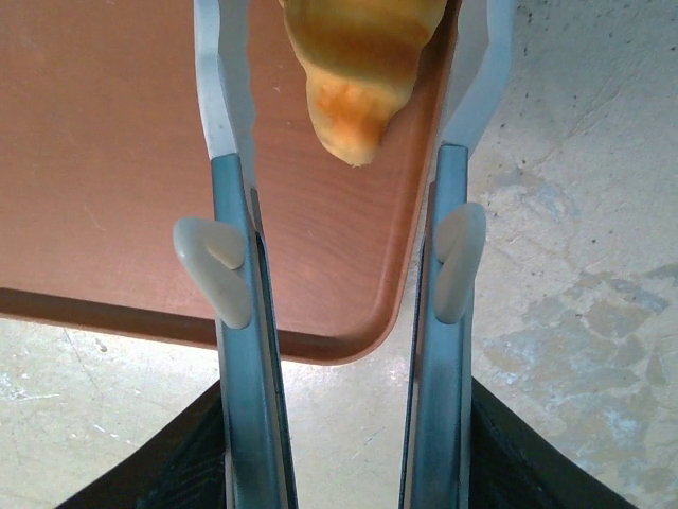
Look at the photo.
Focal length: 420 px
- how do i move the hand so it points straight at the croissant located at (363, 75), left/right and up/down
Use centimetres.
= right by 0.6, up by 6.0
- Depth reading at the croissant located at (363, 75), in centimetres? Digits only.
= 14.7
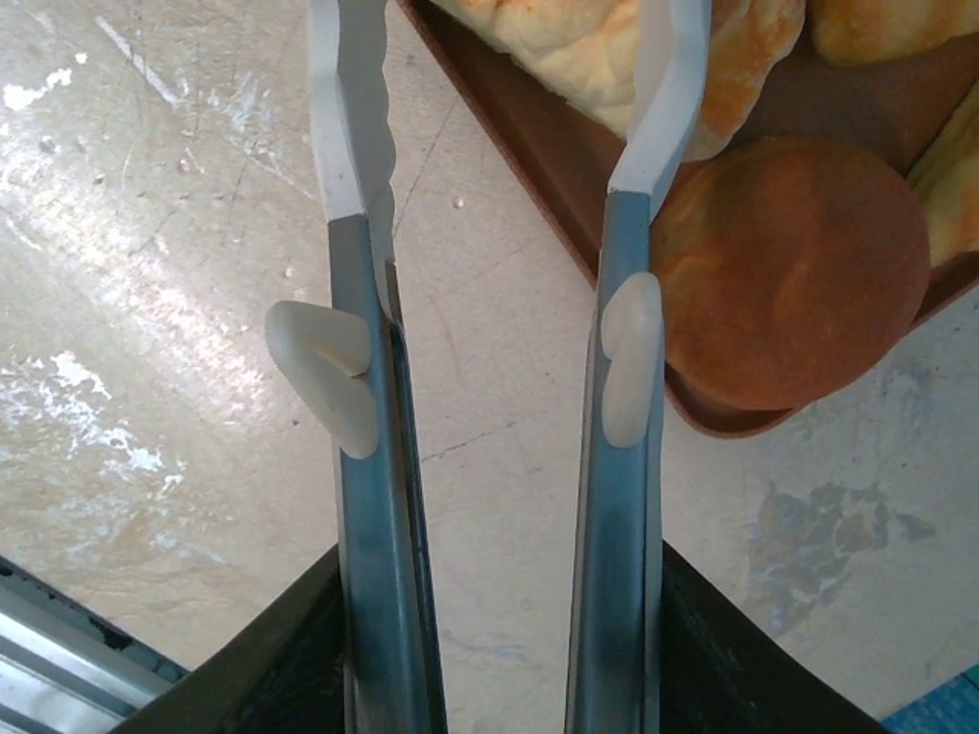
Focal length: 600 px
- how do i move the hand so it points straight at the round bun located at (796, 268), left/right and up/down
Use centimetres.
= right by 8.6, up by 1.7
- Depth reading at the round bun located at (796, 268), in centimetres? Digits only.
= 17.3
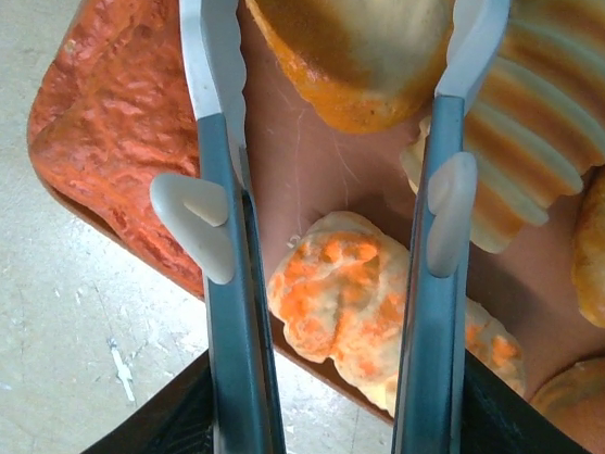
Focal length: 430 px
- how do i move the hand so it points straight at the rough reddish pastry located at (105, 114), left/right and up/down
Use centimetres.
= left by 8.4, up by 3.6
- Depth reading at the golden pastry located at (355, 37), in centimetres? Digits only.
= 12.7
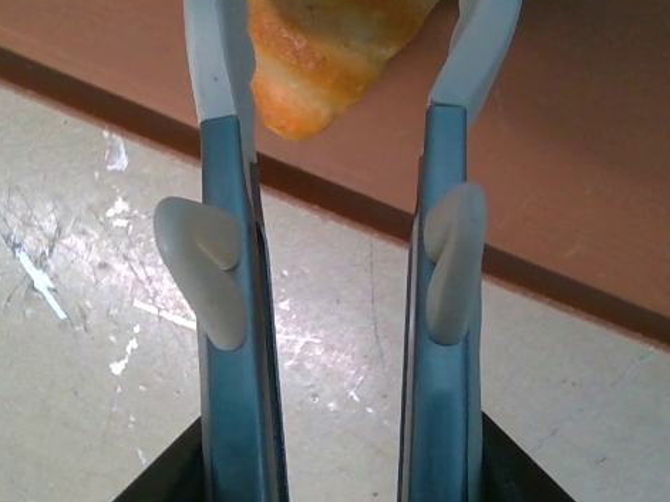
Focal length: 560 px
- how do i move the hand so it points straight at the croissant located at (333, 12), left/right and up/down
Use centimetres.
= left by 0.3, up by 6.1
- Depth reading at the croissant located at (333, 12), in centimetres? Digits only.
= 14.3
